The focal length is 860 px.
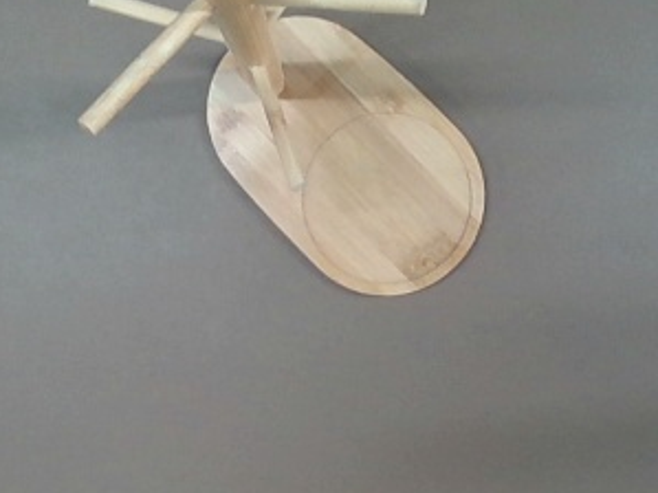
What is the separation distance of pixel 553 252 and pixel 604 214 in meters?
0.045

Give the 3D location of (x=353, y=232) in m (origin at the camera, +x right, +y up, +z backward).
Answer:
(0.017, 0.009, -0.617)

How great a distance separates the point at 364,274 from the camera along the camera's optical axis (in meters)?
0.617

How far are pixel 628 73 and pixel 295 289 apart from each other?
281 millimetres

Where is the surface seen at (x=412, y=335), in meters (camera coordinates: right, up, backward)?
(0.061, -0.066, -0.626)

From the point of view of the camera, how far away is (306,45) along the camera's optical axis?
0.618 m

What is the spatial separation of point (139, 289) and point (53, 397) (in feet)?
0.344

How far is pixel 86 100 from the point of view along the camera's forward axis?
629 mm

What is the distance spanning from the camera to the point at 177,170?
62.9 centimetres

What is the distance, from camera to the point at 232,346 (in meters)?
0.627

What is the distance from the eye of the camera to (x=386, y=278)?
0.617 metres

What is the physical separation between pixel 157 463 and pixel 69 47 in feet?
1.013

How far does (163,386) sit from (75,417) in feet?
0.234

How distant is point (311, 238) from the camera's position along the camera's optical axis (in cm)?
61.8

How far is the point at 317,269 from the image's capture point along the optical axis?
2.056 ft

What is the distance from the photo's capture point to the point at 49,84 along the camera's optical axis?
0.630 m

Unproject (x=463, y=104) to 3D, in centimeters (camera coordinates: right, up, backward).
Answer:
(9.5, 9.9, -62.8)

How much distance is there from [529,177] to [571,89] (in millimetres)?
67
